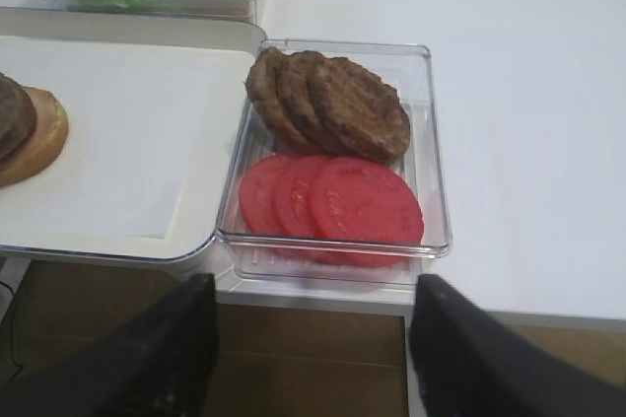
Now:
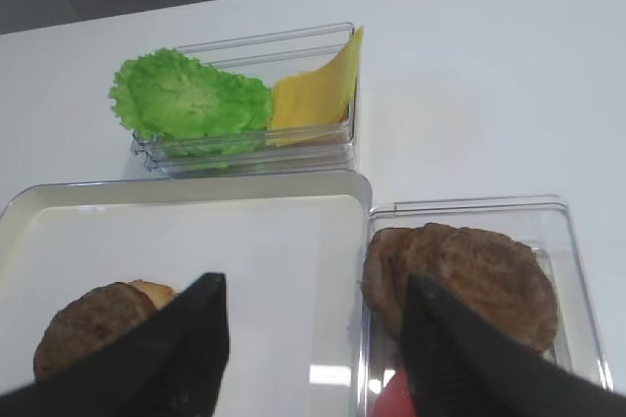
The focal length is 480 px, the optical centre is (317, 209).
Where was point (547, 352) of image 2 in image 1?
[398, 167]
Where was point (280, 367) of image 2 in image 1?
[158, 168]
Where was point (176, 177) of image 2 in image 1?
[72, 10]
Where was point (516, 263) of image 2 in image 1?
[382, 96]
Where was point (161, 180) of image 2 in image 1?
[54, 12]
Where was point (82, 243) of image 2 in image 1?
out of view
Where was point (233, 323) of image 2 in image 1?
[114, 134]
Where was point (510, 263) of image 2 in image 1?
[377, 94]
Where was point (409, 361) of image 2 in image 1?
on the gripper
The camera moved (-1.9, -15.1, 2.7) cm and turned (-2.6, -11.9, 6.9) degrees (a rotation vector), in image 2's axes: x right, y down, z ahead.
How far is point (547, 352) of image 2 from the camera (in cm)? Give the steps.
In image 1: (398, 167)
Lens distortion: small
With the camera's turn undone = (398, 167) rotated by (2.6, 11.9, -6.9) degrees = (499, 125)
Shift in y = 125 - 352 = -227 px
Pixels from centre = 125 - 209 = -84 px
Depth = (focal length · move down - pixels from centre · move ahead) / shift = (480 · (-15.1) - (-84) · 2.7) / (-227) = (-7248 - (-226.8)) / (-227) = -7021.2 / (-227) = 30.9 cm
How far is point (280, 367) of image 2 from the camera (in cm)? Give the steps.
In image 1: (158, 168)
Lens distortion: small
With the camera's turn undone = (158, 168) rotated by (2.6, 11.9, -6.9) degrees = (257, 161)
Shift in y = 161 - 367 = -206 px
Pixels from centre = 161 - 209 = -48 px
Depth = (focal length · move down - pixels from centre · move ahead) / shift = (480 · (-15.1) - (-48) · 2.7) / (-206) = (-7248 - (-129.6)) / (-206) = -7118.4 / (-206) = 34.6 cm
